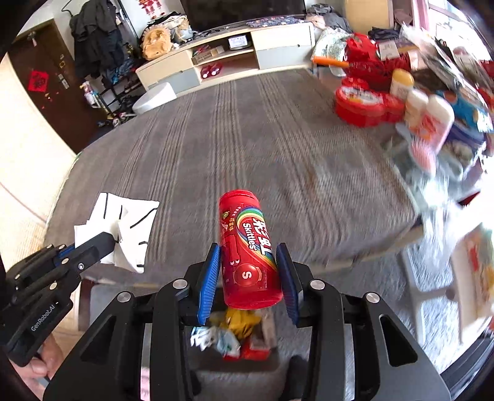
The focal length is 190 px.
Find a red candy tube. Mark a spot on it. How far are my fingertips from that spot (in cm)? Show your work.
Where the fingertips would meet: at (248, 254), depth ≈ 12.9 cm
Red candy tube: at (251, 280), depth ≈ 10.2 cm
Forward = object depth − fingertip depth = 10.2 − 12.9 = -2.7 cm
Right of the fingertips ≈ 0.2 cm
Down from the fingertips ≈ 0.8 cm
Straight-line distance = √(forward² + right² + down²) = √((-2.7)² + 0.2² + 0.8²) = 2.8 cm
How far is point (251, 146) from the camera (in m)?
0.316
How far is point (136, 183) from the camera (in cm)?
34.4
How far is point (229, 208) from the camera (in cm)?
14.5
